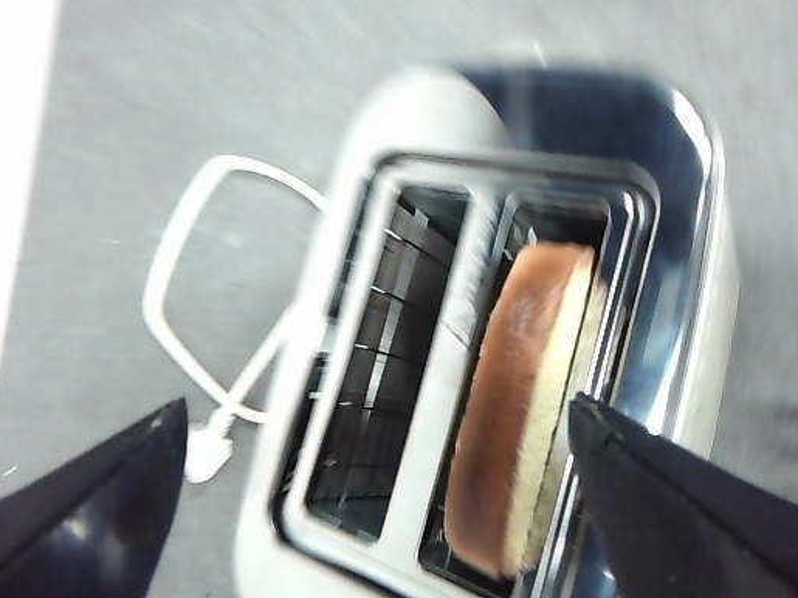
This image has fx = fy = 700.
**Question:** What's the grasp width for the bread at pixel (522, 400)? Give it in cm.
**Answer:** 2.8 centimeters.

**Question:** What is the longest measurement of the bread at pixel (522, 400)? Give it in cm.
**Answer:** 11.4 centimeters.

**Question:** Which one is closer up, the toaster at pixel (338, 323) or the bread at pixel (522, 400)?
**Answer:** The bread.

